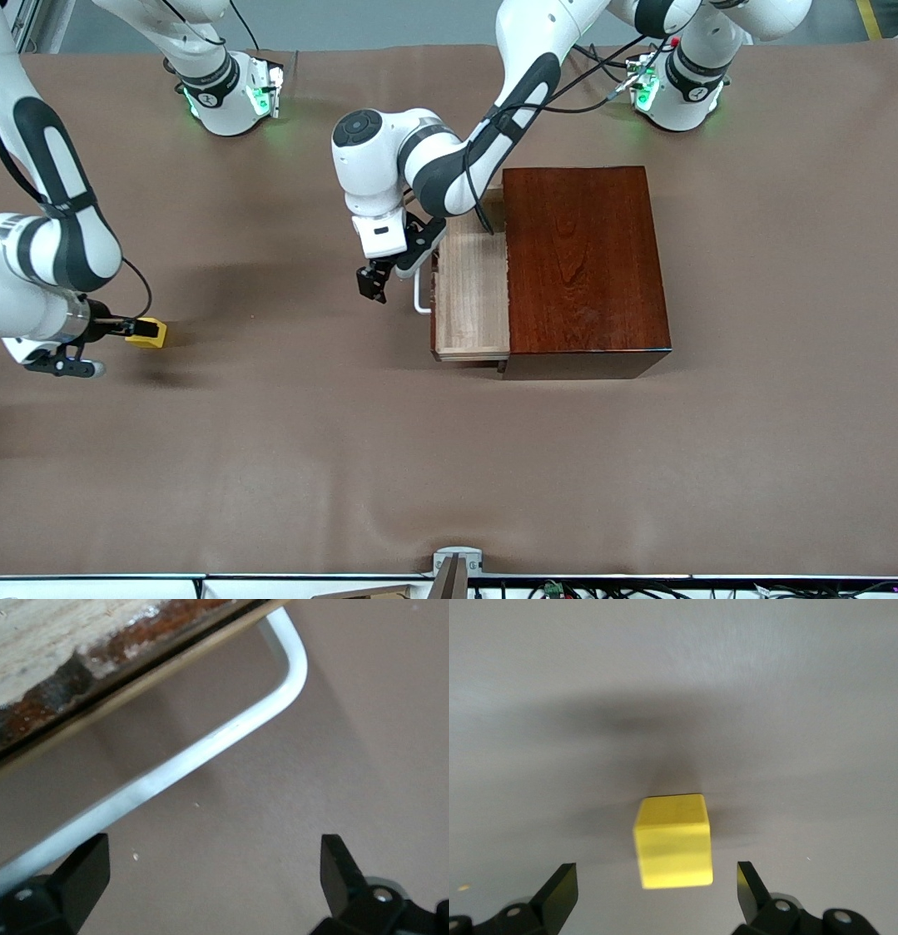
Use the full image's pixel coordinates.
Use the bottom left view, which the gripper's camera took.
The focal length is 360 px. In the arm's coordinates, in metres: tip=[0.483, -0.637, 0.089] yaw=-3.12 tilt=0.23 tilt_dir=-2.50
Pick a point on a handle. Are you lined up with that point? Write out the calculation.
Handle: at (216, 742)
Where the gripper would land: (197, 810)
Gap right in the picture ≈ -0.002 m
Gap up in the picture ≈ 0.052 m
Picture right, in the arm's axes = (cos(yaw), sin(yaw)) = (cos(-3.12), sin(-3.12)) = (-1.000, -0.022)
Picture up, in the arm's axes = (-sin(yaw), cos(yaw)) = (0.022, -1.000)
Move = gap right * picture right + gap up * picture up = -0.002 * (-1.000, -0.022) + 0.052 * (0.022, -1.000) = (0.003, -0.052) m
Target = tip + move = (0.483, -0.637) + (0.003, -0.052) = (0.486, -0.689) m
Length of the move = sqrt(0.003^2 + (-0.052)^2) = 0.052 m
Lined up (within 0.02 m)? 0.052 >= 0.02, so no
